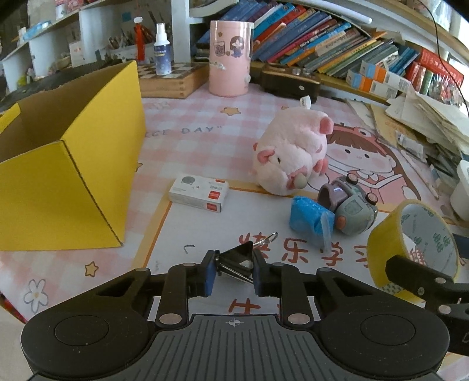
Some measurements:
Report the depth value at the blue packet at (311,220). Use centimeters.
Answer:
Looks like 17.7 centimeters.
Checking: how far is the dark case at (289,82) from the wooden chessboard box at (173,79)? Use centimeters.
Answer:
My estimate is 23.5 centimeters.
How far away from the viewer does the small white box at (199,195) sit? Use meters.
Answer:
0.207 meters.
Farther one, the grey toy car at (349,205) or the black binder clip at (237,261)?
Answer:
The more distant is the grey toy car.
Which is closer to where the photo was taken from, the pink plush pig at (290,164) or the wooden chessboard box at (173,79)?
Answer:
Pretty sure it's the pink plush pig.
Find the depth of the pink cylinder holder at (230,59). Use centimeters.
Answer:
It's about 34.5 centimeters away.
